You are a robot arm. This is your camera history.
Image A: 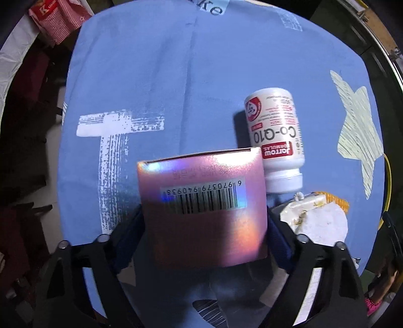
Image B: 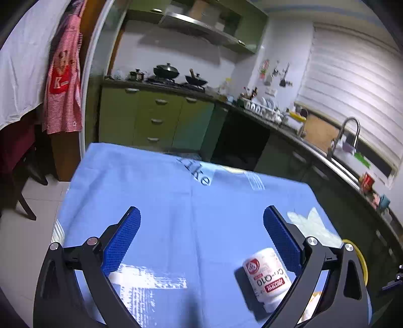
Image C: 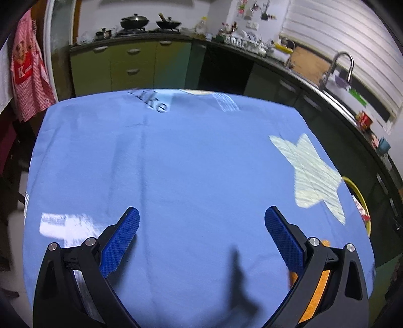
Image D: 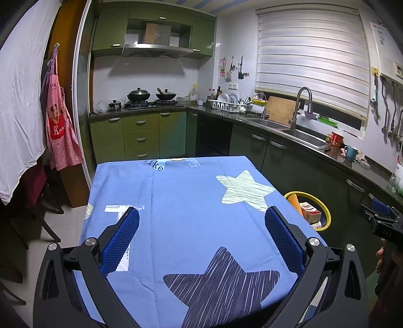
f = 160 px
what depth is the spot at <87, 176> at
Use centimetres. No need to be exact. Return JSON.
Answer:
{"estimate_cm": 116}
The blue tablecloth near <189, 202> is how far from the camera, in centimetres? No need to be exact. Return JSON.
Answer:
{"estimate_cm": 45}
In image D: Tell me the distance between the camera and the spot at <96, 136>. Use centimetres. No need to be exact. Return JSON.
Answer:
{"estimate_cm": 152}
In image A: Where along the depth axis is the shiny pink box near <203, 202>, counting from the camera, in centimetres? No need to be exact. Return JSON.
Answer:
{"estimate_cm": 9}
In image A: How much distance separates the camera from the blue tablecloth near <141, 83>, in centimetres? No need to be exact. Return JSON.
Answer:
{"estimate_cm": 15}
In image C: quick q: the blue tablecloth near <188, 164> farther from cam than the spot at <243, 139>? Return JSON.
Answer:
{"estimate": false}
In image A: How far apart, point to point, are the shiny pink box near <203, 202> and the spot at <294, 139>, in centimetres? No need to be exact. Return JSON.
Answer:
{"estimate_cm": 8}
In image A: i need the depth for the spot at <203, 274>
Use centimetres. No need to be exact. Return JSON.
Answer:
{"estimate_cm": 13}
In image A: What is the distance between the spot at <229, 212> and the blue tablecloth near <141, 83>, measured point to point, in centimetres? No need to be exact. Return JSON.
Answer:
{"estimate_cm": 16}
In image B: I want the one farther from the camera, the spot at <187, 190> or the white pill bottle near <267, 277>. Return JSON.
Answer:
{"estimate": "spot at <187, 190>"}
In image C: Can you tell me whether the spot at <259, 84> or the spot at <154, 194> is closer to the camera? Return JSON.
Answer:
{"estimate": "spot at <154, 194>"}
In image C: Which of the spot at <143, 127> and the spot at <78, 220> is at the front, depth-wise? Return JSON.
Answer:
{"estimate": "spot at <78, 220>"}
